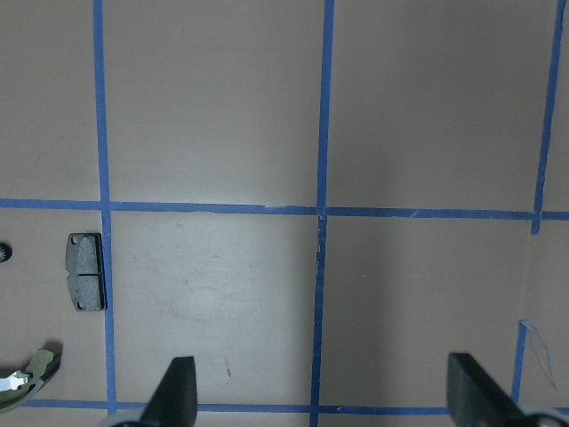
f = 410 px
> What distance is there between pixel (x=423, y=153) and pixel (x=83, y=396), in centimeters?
about 48.6 cm
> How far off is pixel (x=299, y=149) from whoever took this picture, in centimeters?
about 45.1 cm
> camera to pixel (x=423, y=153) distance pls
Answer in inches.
about 17.8 in
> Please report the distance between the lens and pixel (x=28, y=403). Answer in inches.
about 19.3 in
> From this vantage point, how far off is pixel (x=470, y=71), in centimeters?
about 44.1 cm
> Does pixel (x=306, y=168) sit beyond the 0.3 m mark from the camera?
yep
